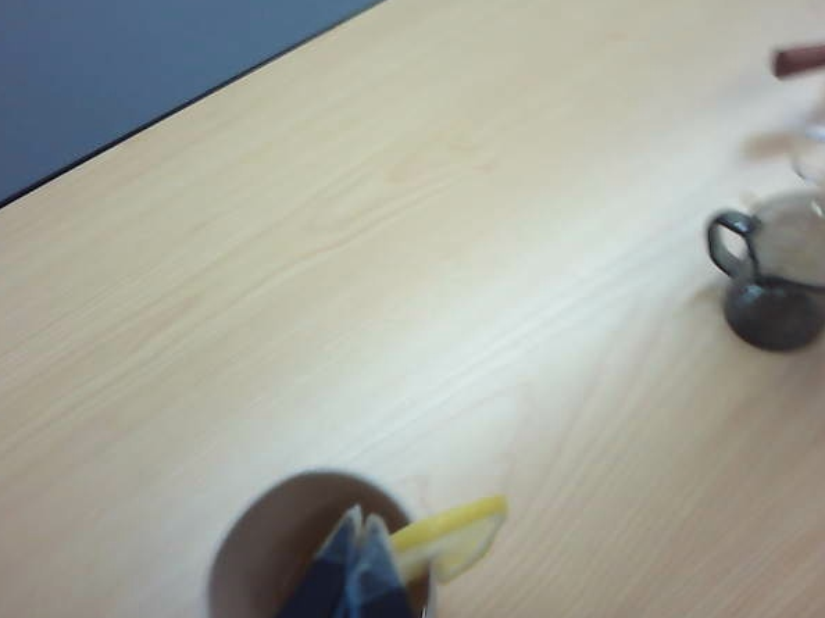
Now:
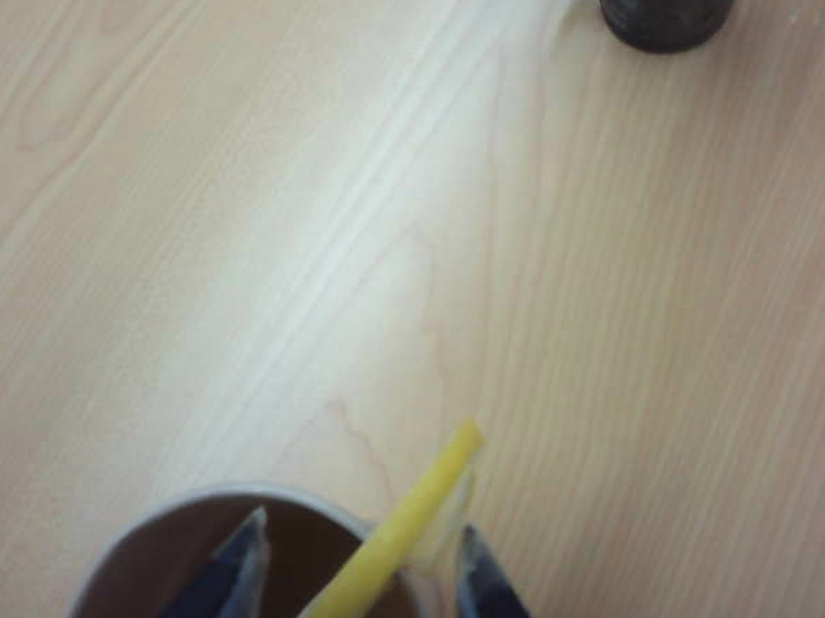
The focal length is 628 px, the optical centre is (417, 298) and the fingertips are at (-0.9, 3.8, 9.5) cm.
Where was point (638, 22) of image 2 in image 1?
[742, 319]
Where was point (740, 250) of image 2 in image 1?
[754, 507]
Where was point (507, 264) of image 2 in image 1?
[579, 440]
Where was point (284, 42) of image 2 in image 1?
[494, 230]
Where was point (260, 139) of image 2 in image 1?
[450, 286]
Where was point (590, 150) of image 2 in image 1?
[674, 389]
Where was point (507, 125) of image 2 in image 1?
[622, 347]
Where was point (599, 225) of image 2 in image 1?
[657, 443]
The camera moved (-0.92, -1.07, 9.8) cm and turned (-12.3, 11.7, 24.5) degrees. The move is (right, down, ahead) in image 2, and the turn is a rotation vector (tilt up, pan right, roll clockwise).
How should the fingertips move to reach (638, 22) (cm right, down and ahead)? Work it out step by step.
Same point in image 1: (742, 319)
Lens distortion: small
Corrected for the turn = (742, 319) rotated by (12.3, -11.7, -24.5) degrees = (558, 84)
Disparity in x = 558 - 638 = -80 px
Pixels from centre = 558 - 417 = 141 px
Depth = (focal length * move right - pixels from centre * move ahead) / disparity = (628 * (-0.92) - 141 * 9.8) / (-80) = (-577.76 - 1381.8) / (-80) = -1959.56 / (-80) = 24.5 cm
Right of the camera = (x - centre x) * depth / focal length = (638 - 417) * 24.5 / 628 = 8.6 cm
Down from the camera = (y - centre y) * depth / focal length = (22 - 298) * 24.5 / 628 = -10.8 cm
From the fingertips = (right, down, depth) - fingertips = (8.6, -10.8, 24.5) - (-0.9, 3.8, 9.5) = (9.5, -14.6, 15.0) cm
Is that point where the fingertips would close? no
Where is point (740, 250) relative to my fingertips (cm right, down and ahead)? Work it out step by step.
Same point in image 1: (754, 507)
Lens distortion: small
Corrected for the turn = (754, 507) rotated by (12.3, -11.7, -24.5) degrees = (623, 243)
Disparity in x = 623 - 740 = -117 px
Pixels from centre = 623 - 417 = 206 px
Depth = (focal length * move right - pixels from centre * move ahead) / disparity = (628 * (-0.92) - 206 * 9.8) / (-117) = (-577.76 - 2018.8) / (-117) = -2596.56 / (-117) = 22.2 cm
Right of the camera = (x - centre x) * depth / focal length = (740 - 417) * 22.2 / 628 = 11.4 cm
Down from the camera = (y - centre y) * depth / focal length = (250 - 298) * 22.2 / 628 = -1.7 cm
From the fingertips = (right, down, depth) - fingertips = (11.4, -1.7, 22.2) - (-0.9, 3.8, 9.5) = (12.3, -5.5, 12.7) cm
Is that point where the fingertips would close? no
